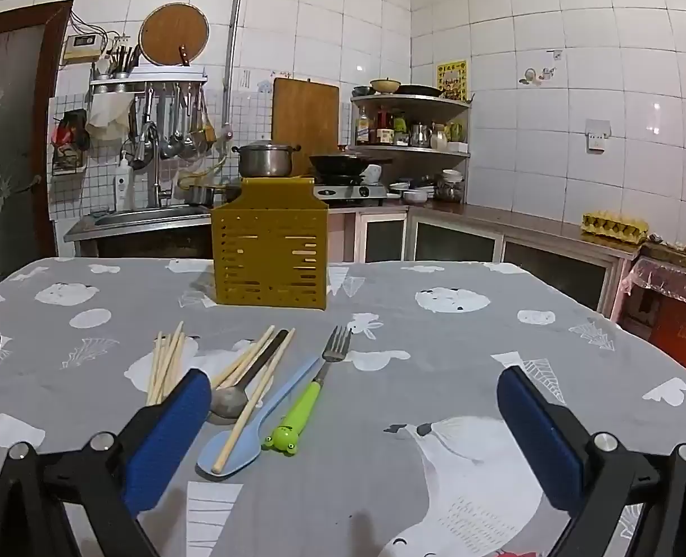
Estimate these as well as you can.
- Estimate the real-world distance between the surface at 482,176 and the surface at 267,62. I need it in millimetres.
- 1425 millimetres
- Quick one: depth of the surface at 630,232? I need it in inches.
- 41.2 inches
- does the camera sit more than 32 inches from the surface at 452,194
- yep
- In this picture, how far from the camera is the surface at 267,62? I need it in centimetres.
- 161.5 centimetres
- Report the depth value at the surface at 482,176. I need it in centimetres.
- 192.4 centimetres
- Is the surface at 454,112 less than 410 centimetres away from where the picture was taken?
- yep
